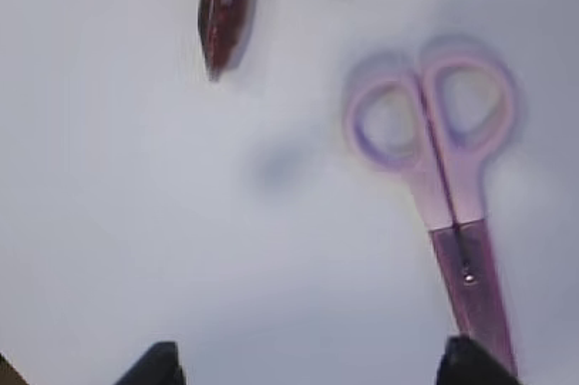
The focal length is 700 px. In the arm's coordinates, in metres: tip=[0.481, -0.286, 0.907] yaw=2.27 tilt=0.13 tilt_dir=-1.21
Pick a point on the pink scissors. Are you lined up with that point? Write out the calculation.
Pink scissors: pixel (441, 165)
Going straight down, the gripper lands at: (344, 159)
Error right in the image ~ 0.031 m
Error up in the image ~ 0.000 m
Image right, in the arm's axes = (cos(yaw), sin(yaw)) = (cos(2.27), sin(2.27)) = (-0.644, 0.765)
Image up, in the arm's axes = (-sin(yaw), cos(yaw)) = (-0.765, -0.644)
Move = error right * image right + error up * image up = 0.031 * (-0.644, 0.765) + 0.000 * (-0.765, -0.644) = (-0.020, 0.024) m
Goal = tip + move = (0.481, -0.286) + (-0.020, 0.024) = (0.461, -0.262) m
Length of the move = sqrt((-0.020)**2 + 0.024**2) = 0.031 m
Lined up (within 0.02 m)? 0.031 >= 0.02, so no
